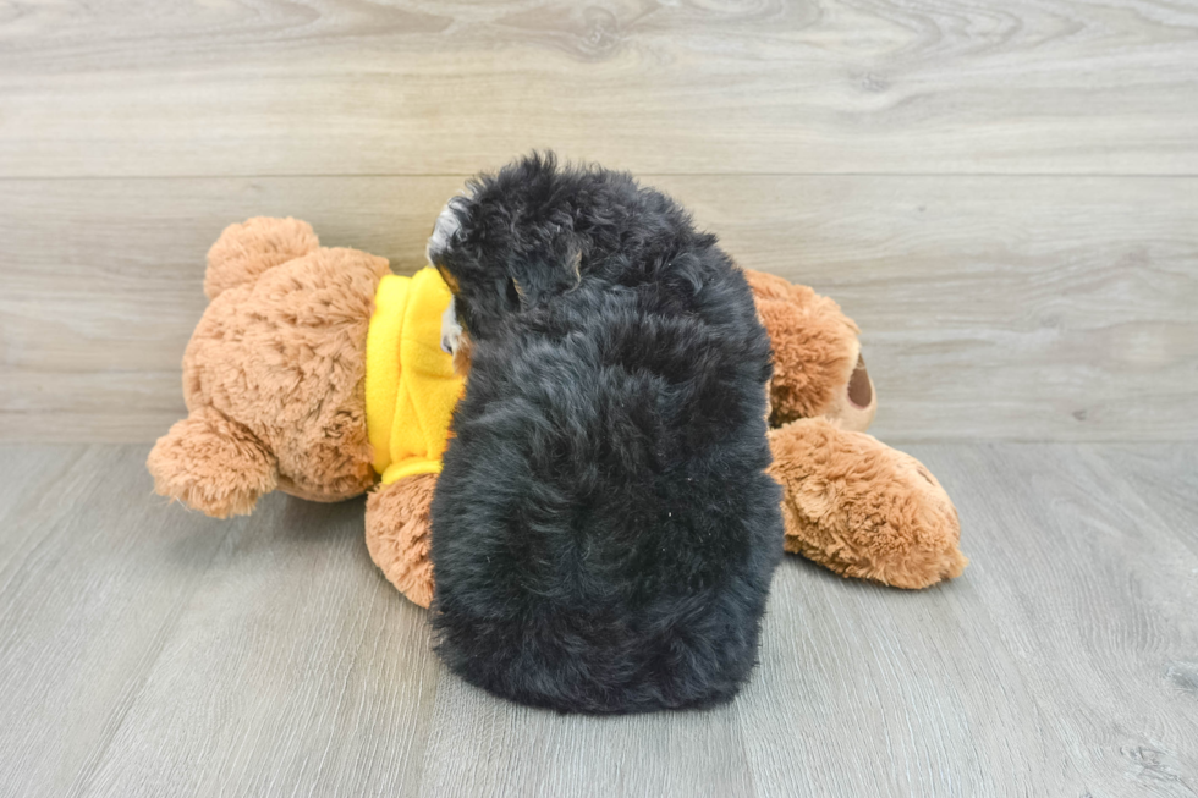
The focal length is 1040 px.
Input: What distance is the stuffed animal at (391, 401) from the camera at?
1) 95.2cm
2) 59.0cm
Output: 2
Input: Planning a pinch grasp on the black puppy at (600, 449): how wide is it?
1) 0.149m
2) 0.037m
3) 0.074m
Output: 1
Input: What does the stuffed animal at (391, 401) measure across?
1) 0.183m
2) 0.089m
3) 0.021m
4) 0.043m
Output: 1
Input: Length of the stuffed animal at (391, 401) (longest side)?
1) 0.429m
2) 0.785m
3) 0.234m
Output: 1
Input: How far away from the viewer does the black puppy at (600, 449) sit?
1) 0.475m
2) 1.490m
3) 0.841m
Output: 1
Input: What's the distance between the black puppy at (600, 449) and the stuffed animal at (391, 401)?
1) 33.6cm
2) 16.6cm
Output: 2
